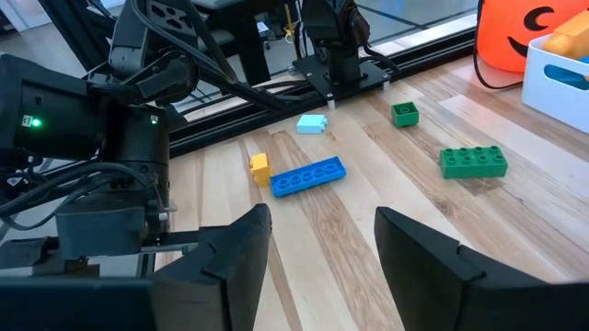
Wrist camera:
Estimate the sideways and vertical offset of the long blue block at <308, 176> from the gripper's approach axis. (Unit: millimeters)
Right 7 millimeters, down 92 millimeters
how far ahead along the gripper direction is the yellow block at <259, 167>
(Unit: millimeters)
272 millimeters
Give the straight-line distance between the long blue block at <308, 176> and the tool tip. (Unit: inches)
10.9 inches
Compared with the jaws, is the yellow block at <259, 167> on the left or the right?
Left
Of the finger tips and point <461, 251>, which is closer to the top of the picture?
The finger tips
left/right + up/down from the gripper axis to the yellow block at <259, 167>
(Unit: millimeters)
Left 56 millimeters, down 84 millimeters
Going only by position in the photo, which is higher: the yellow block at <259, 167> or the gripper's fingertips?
The yellow block at <259, 167>
